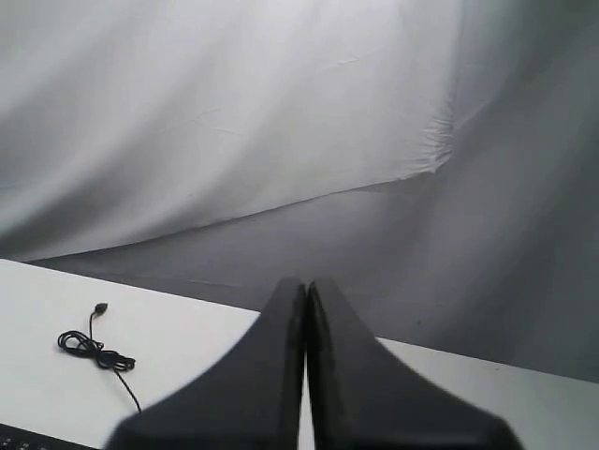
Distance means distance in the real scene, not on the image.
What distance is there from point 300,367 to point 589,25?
0.823 meters

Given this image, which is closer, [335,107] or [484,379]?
[484,379]

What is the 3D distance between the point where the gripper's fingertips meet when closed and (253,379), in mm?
52

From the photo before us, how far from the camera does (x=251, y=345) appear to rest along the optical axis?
8.2 centimetres

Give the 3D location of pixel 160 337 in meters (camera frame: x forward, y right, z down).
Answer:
(0.655, -0.196, 0.185)

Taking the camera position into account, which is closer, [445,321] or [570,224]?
[570,224]

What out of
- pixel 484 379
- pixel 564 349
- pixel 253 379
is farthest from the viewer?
pixel 564 349

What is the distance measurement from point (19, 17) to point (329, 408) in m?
1.019

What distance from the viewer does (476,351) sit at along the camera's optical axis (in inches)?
38.22

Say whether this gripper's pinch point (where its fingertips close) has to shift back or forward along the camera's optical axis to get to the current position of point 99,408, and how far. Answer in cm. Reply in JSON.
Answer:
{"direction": "forward", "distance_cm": 41.2}

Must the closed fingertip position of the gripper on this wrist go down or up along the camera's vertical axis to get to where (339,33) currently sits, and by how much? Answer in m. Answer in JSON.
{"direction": "up", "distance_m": 0.325}

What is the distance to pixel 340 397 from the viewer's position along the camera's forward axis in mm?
63

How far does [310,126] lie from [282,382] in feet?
2.663

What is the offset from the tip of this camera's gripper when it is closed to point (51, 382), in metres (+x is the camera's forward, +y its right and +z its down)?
(0.441, -0.300, 0.178)

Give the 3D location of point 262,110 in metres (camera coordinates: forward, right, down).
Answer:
(0.861, -0.068, -0.179)

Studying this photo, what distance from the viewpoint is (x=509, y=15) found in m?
0.721

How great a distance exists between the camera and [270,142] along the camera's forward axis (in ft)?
2.909

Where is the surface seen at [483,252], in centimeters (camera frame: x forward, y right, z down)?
(89.8, 35.7, 9.0)

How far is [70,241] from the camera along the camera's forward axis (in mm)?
1044

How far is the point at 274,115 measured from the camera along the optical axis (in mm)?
863

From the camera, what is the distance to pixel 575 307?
0.895m

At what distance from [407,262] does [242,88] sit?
471 millimetres

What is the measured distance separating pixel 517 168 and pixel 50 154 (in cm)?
90.9

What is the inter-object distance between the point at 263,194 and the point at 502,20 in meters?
0.516

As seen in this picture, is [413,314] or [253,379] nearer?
[253,379]

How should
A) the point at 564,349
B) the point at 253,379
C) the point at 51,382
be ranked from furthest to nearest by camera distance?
the point at 564,349, the point at 51,382, the point at 253,379

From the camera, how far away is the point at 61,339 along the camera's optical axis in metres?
0.619
